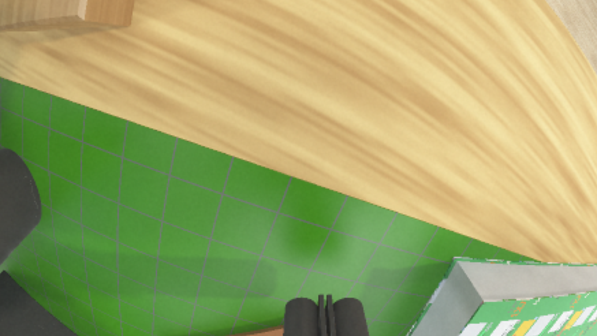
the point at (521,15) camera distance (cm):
7.5
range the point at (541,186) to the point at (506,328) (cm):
6.4
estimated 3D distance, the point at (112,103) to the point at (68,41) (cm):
3.3
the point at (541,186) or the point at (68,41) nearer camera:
point at (68,41)
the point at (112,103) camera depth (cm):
8.7
